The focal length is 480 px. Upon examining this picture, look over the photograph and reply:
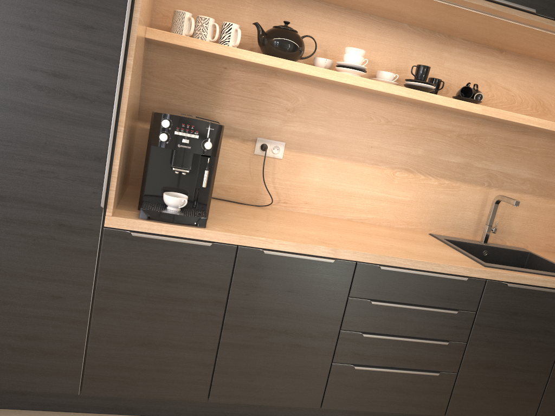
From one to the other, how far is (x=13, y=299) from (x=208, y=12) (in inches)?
57.2

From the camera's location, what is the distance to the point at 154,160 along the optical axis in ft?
6.10

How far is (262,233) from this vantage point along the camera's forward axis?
1.93m

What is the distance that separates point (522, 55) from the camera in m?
2.54

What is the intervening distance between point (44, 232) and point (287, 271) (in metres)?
0.91

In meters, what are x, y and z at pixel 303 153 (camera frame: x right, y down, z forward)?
(0.13, -0.28, 2.43)

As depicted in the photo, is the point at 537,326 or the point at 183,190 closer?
the point at 183,190

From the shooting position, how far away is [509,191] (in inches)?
107

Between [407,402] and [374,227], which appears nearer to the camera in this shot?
[407,402]

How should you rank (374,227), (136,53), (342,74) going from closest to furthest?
(136,53) → (342,74) → (374,227)

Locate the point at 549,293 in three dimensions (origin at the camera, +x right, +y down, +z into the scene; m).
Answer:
(1.25, 0.39, 2.21)

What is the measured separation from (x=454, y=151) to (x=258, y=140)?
1.07m

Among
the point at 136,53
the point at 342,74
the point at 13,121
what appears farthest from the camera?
the point at 342,74

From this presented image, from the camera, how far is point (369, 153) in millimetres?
2504

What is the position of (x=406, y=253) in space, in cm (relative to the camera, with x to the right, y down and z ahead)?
(56, 20, 210)

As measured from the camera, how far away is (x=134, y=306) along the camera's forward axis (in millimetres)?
1837

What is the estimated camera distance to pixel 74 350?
1.83 meters

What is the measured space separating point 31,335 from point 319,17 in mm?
1847

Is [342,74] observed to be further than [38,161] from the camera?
Yes

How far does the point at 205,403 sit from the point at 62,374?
593 mm

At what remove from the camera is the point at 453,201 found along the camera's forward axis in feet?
8.75

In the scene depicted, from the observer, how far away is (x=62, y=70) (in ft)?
5.24

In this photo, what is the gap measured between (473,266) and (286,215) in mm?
882
